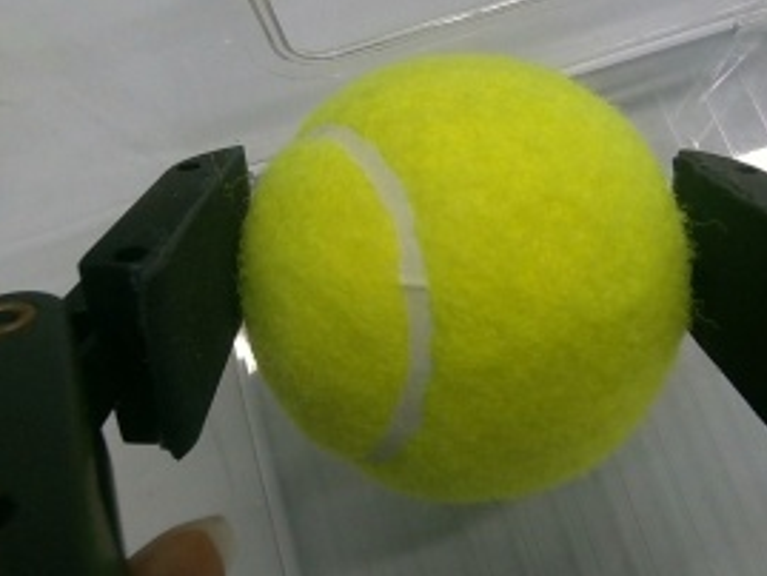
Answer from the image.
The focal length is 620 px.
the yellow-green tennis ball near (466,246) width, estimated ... 7 cm.
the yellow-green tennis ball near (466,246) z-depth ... 8 cm.
